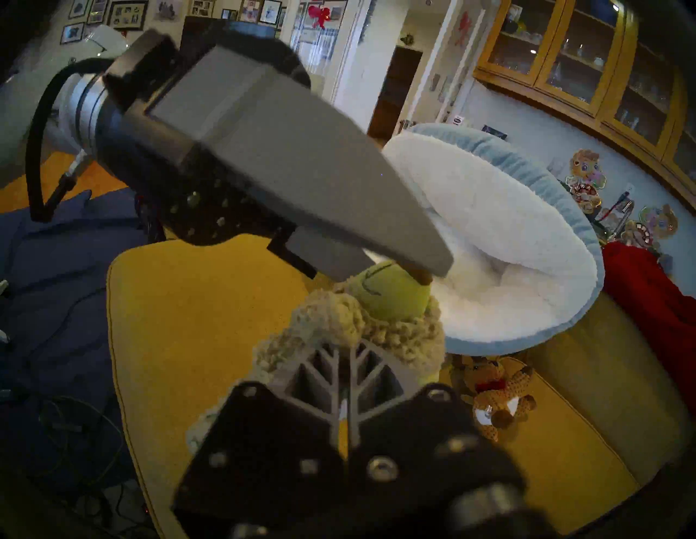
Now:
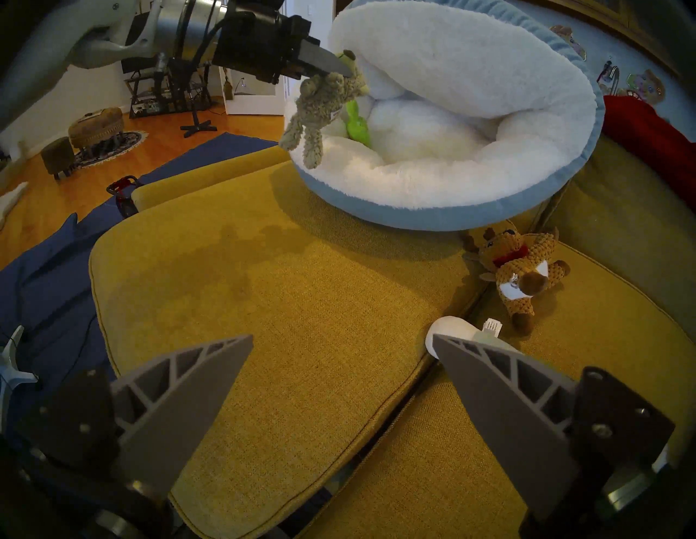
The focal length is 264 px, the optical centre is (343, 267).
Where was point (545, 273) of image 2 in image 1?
[514, 410]
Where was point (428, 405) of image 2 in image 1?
hidden
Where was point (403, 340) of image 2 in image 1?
hidden
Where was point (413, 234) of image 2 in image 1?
hidden
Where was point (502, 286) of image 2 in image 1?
[477, 411]
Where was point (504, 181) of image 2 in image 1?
[501, 329]
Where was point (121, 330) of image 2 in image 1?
[134, 361]
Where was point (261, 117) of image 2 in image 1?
hidden
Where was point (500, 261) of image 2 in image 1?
[481, 387]
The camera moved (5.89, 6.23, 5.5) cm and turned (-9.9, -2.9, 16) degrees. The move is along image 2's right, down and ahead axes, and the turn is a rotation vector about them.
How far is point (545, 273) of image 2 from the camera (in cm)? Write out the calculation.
In image 1: (514, 410)
Lens distortion: too large to triangulate
Depth by eye: about 32.9 cm
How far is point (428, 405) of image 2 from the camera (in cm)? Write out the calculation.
In image 1: hidden, so can't triangulate
Depth by eye: about 28.1 cm
